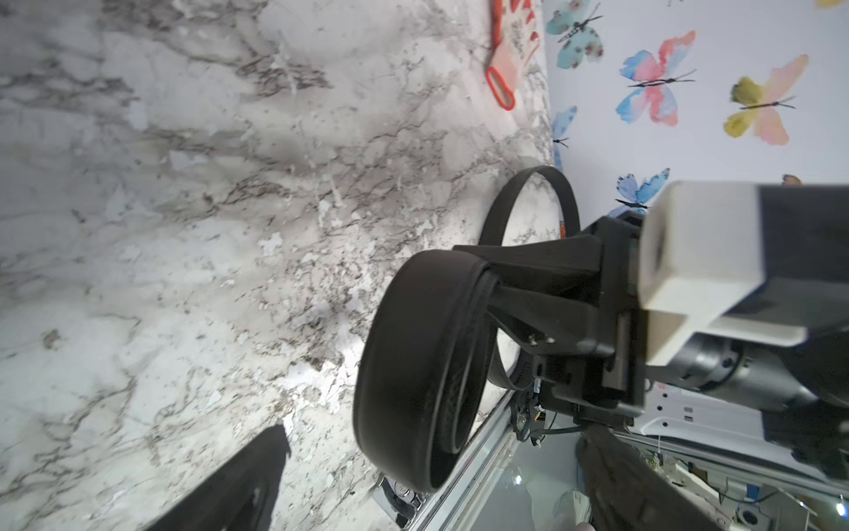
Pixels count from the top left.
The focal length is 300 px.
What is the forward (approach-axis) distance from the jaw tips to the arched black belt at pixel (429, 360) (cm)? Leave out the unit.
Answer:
1.8
